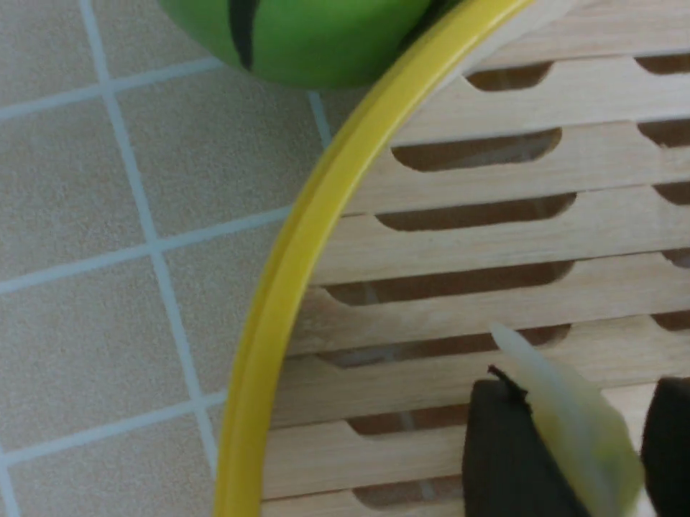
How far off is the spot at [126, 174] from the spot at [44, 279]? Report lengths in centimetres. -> 3.3
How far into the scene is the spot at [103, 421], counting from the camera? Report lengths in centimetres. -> 15.8
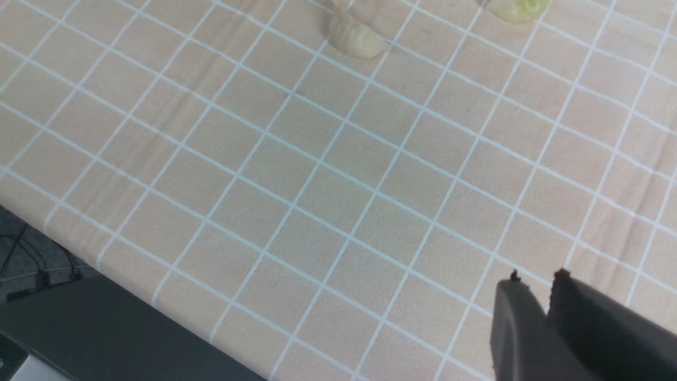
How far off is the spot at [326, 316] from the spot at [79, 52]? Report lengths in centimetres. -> 29.0
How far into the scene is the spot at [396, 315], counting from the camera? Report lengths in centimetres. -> 33.7
